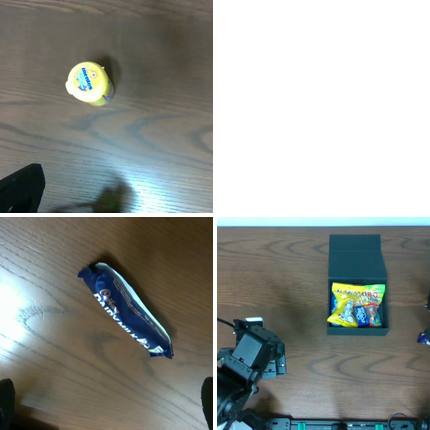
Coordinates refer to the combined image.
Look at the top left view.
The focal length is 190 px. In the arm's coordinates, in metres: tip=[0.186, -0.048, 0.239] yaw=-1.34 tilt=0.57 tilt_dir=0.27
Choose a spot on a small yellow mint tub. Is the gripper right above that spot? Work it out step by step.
Small yellow mint tub: pixel (90, 84)
Going straight down, the gripper lands at: (132, 141)
Gap right in the image ≈ -0.058 m
Gap up in the image ≈ 0.081 m
Image right, in the arm's axes = (cos(yaw), sin(yaw)) = (cos(-1.34), sin(-1.34)) = (0.229, -0.973)
Image up, in the arm's axes = (-sin(yaw), cos(yaw)) = (0.973, 0.229)
Move = gap right * image right + gap up * image up = -0.058 * (0.229, -0.973) + 0.081 * (0.973, 0.229) = (0.066, 0.075) m
Target = tip + move = (0.186, -0.048) + (0.066, 0.075) = (0.252, 0.027) m
Length of the move = sqrt(0.066^2 + 0.075^2) = 0.100 m
Lined up (within 0.02 m)? 0.100 >= 0.02, so no
